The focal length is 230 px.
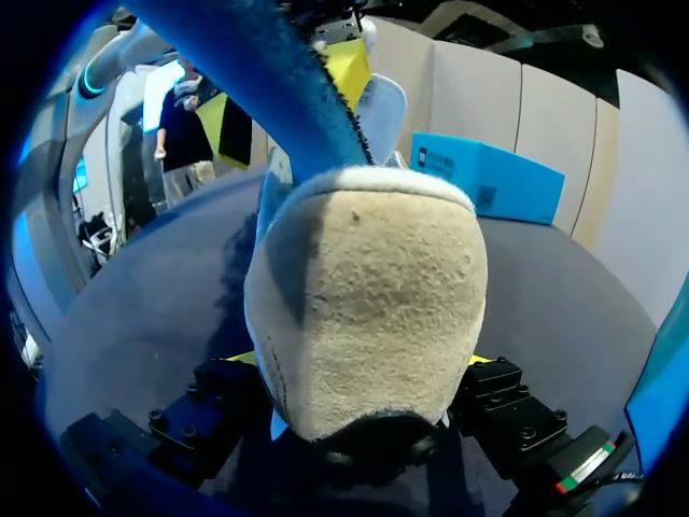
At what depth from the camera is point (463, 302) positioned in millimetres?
57

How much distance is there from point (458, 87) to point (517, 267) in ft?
6.423

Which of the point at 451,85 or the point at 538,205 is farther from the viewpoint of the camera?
the point at 451,85

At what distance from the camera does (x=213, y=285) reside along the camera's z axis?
0.613 ft

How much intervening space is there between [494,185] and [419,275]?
0.420 meters

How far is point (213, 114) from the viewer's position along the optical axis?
0.075 m

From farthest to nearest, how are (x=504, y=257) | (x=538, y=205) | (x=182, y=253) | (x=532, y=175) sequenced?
(x=538, y=205)
(x=532, y=175)
(x=504, y=257)
(x=182, y=253)

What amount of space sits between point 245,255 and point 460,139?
0.430 m

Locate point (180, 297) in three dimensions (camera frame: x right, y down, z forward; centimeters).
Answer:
(-17.2, 3.2, 16.7)

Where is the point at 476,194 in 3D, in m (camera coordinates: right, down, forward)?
(0.217, -0.131, 0.367)

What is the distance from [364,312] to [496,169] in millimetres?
427

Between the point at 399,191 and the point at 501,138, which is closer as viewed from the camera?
the point at 399,191

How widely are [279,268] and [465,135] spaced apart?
82.10 inches

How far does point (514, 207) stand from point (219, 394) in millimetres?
525

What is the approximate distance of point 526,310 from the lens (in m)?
0.179

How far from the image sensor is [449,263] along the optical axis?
2.10 inches

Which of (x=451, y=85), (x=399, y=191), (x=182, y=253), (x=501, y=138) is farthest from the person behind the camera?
(x=501, y=138)

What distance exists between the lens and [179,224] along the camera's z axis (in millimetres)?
305

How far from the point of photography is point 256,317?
2.30 inches

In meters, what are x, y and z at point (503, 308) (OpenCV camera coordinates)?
(0.137, 0.042, 0.182)

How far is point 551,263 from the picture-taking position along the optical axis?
0.263 meters

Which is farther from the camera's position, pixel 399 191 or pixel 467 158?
pixel 467 158

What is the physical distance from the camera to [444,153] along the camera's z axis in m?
0.443
